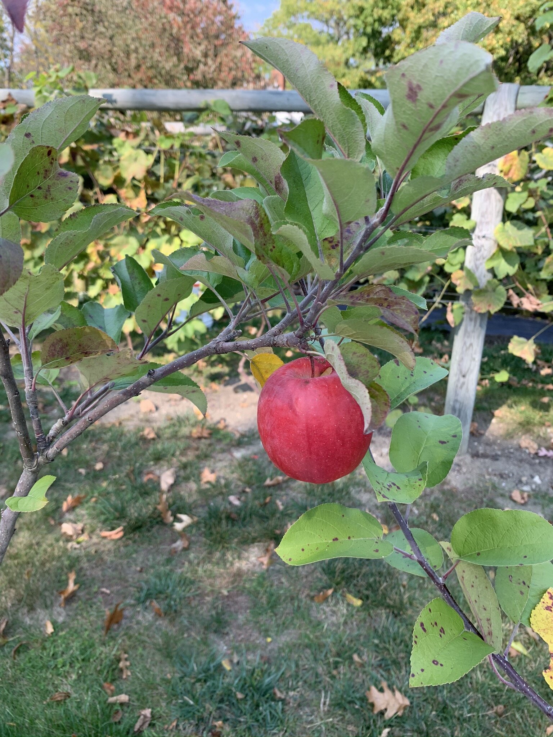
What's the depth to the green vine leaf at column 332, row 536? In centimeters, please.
45.7 centimeters.

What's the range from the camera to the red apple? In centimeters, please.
41.4 centimeters.

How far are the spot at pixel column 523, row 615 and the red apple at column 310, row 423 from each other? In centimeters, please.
22.7 centimeters.

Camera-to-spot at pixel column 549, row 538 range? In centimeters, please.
42.1 centimeters.

